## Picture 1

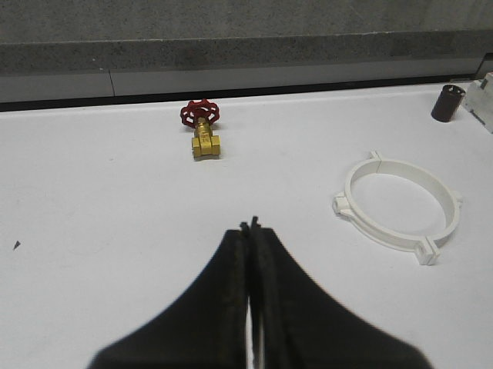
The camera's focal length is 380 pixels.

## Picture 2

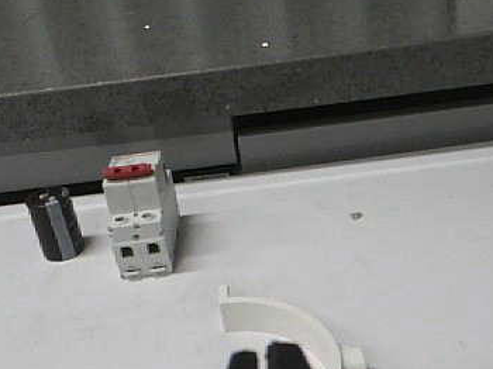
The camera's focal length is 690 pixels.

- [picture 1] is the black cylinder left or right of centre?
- Right
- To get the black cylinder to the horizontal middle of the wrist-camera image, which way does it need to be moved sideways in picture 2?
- Right
